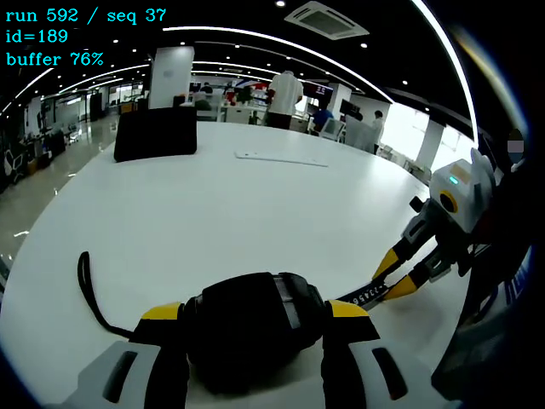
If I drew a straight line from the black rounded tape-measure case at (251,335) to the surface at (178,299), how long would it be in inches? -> 4.3 inches
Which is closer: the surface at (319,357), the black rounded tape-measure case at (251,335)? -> the black rounded tape-measure case at (251,335)
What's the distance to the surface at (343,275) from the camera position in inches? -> 7.8 inches
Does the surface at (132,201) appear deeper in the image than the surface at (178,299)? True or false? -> true
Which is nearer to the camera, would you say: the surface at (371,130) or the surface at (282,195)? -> the surface at (282,195)
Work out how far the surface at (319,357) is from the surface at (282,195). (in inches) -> 10.3 inches
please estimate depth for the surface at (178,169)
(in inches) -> 13.2 inches
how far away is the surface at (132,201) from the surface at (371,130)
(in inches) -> 83.2 inches
